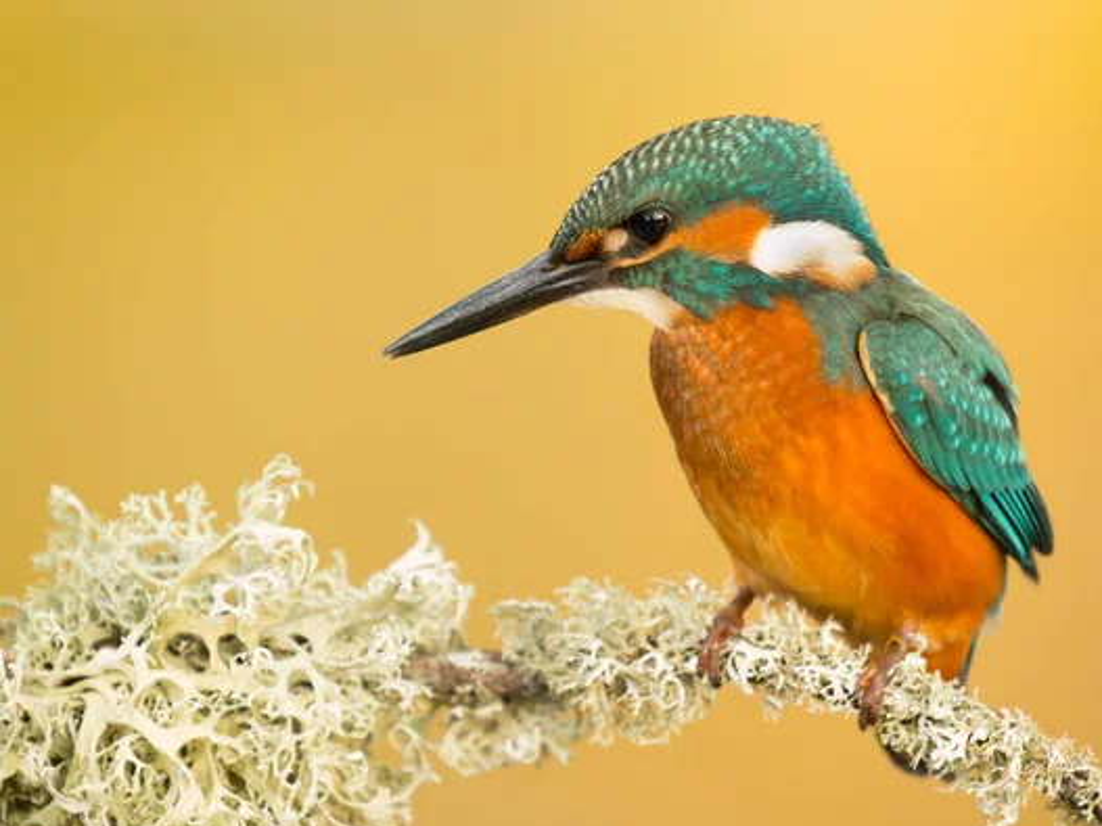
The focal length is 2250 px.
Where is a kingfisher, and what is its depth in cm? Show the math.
Location: (799, 392)
Edge pixels: (617, 159), (988, 617)
Size in the image = √((988 - 617)² + (617 - 159)²) = 589 px
Real size ≈ 8.5 cm
Depth = focal length × real size / size in the image = 2250 × 8.5 / 589 = 32.5 cm
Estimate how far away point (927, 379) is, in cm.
33.1
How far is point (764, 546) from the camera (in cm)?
32.8
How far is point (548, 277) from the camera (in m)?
0.311
